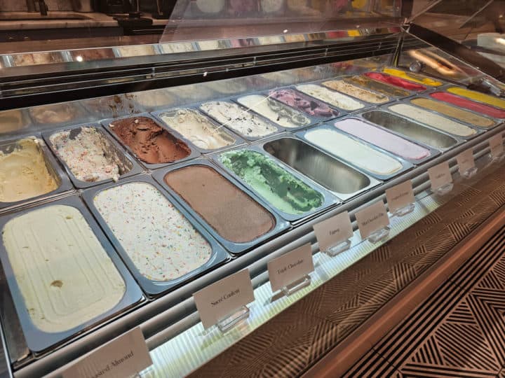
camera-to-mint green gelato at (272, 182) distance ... 113.0 centimetres
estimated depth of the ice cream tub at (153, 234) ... 90.6 centimetres
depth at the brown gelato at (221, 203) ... 100.5 centimetres
